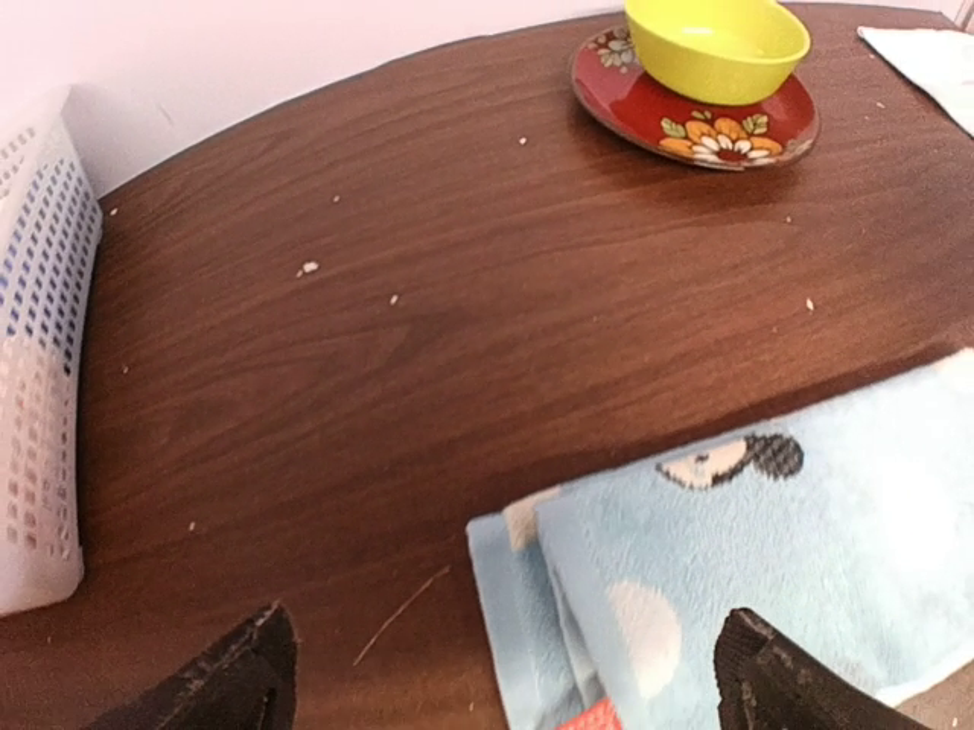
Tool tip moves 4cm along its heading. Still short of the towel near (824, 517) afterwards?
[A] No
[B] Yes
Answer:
B
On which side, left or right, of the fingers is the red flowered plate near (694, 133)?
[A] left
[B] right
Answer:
B
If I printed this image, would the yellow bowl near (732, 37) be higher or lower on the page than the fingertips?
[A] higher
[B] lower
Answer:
A
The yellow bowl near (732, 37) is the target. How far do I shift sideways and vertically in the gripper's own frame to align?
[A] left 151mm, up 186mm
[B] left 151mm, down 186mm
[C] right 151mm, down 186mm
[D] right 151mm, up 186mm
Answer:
D
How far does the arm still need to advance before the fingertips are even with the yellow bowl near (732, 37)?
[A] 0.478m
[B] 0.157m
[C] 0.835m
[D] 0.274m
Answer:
D
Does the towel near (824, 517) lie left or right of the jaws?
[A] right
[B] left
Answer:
A
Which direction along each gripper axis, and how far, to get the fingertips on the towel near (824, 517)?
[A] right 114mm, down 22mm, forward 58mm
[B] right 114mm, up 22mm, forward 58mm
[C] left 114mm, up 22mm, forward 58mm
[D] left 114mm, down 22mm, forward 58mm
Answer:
A
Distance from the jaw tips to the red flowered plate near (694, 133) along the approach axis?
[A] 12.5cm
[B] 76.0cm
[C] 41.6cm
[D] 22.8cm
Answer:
D
